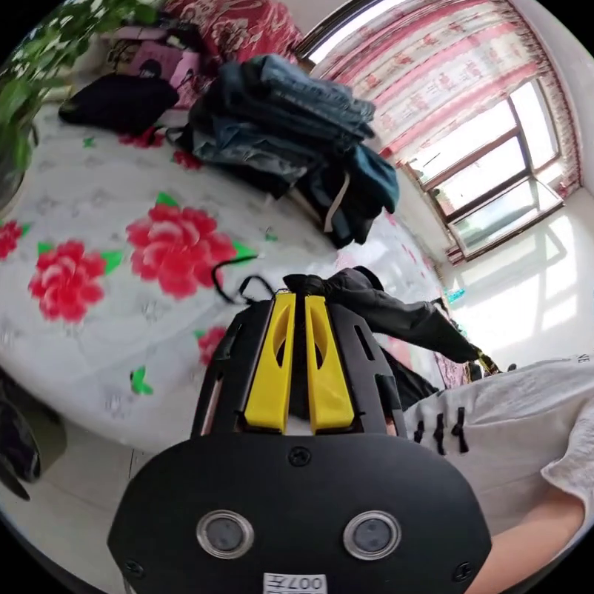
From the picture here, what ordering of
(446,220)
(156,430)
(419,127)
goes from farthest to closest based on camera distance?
(446,220), (419,127), (156,430)

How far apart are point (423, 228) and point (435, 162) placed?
98.1cm

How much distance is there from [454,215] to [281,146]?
11.045 ft

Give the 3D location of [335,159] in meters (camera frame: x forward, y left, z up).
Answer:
(0.639, -0.136, 0.488)

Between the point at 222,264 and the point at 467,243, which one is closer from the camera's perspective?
the point at 222,264

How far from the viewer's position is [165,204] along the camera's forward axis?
0.42 m

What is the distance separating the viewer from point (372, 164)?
2.336 ft

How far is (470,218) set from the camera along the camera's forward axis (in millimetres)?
2469

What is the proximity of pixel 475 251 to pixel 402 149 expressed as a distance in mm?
1871

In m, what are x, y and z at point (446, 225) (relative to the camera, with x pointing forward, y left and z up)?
(2.620, -2.313, 1.107)

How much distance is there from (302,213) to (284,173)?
229 mm

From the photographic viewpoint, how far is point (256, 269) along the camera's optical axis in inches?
21.15

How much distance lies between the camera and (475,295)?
2.46 meters

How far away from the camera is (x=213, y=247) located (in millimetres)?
474

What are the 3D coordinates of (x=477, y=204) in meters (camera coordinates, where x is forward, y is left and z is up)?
(2.289, -2.792, 1.426)

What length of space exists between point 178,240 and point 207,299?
0.510 ft

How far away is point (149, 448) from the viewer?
0.24 m

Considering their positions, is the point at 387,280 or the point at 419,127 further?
the point at 419,127

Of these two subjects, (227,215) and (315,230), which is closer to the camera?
(227,215)

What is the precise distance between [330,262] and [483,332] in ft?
9.66

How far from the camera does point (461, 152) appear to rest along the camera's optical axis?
184.8 centimetres

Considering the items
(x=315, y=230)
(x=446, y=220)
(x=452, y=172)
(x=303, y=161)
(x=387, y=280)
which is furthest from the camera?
(x=446, y=220)

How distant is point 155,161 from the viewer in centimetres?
44.1
